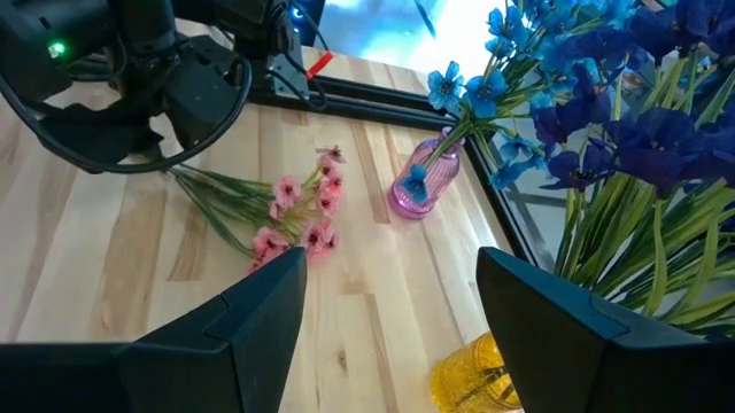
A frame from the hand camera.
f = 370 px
Reading the image from its top edge downward, does the purple flower at pixel (x=578, y=177) come before the yellow vase at pixel (x=473, y=389)?
1: no
2: yes
2
Trimming the picture strip by strip from its top, does the yellow vase at pixel (x=473, y=389) survive longer than the pink vase at pixel (x=442, y=171)?
1: no
2: yes
2
If the camera faces along -z, as in OpenGL, which would have the larger z coordinate, the pink flower at pixel (x=333, y=154) or the yellow vase at pixel (x=473, y=389)?
1: the pink flower
2: the yellow vase
2
Suppose this picture is shown in a mirrored, selfie-style preview. Does the purple flower at pixel (x=578, y=177) appear on the right or left side of the pink flower at pixel (x=333, y=154)?
1: right
2: left
2
Sorting items by how far they are from the camera, closest first, does the purple flower at pixel (x=578, y=177) come after the pink vase at pixel (x=442, y=171)?
1: no
2: yes
1
Nudge the yellow vase at pixel (x=473, y=389) a little rightward in the picture: are the pink flower at pixel (x=333, y=154) and the yellow vase at pixel (x=473, y=389) then closer together or further apart?
1: closer together
2: further apart
2
